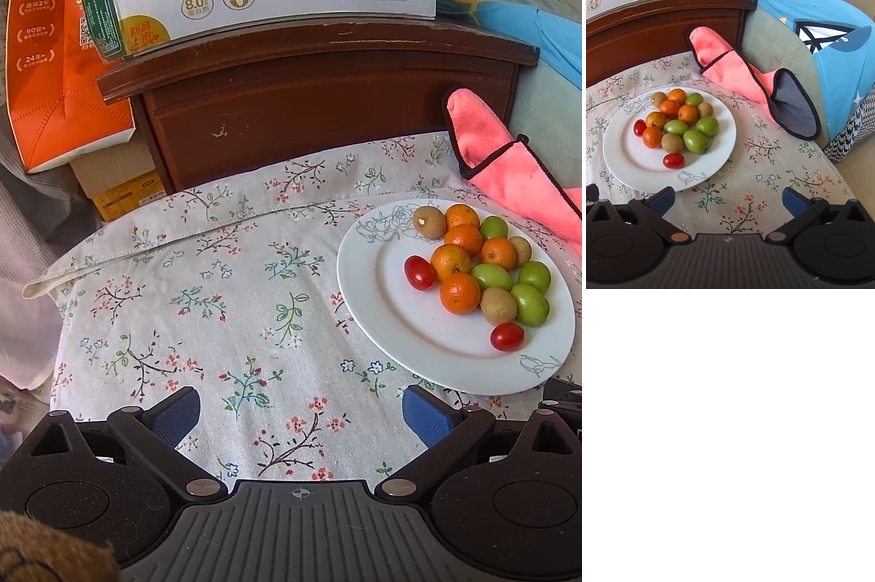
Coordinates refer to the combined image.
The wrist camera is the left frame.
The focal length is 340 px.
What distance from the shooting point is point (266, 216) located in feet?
1.076

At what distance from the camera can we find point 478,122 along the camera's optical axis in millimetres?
301

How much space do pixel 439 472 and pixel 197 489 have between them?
0.175ft

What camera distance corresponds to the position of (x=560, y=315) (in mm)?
203

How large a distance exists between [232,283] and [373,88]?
245 mm

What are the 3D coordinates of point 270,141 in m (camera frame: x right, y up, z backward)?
(-0.022, 0.154, -0.320)

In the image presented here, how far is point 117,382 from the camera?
0.738 ft

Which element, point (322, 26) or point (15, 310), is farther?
point (15, 310)

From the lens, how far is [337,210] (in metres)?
0.323

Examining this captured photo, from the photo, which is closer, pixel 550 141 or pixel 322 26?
pixel 322 26

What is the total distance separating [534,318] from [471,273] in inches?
2.38

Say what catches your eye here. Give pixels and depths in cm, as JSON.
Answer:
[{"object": "table", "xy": [212, 313], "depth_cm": 25.4}]

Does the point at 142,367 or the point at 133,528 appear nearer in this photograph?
the point at 133,528

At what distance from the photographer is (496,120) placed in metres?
0.297

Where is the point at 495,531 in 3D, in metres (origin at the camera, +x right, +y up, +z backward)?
(0.036, -0.042, -0.039)

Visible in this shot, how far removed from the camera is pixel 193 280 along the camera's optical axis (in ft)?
0.927

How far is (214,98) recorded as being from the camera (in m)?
0.271

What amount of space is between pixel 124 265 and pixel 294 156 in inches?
8.21
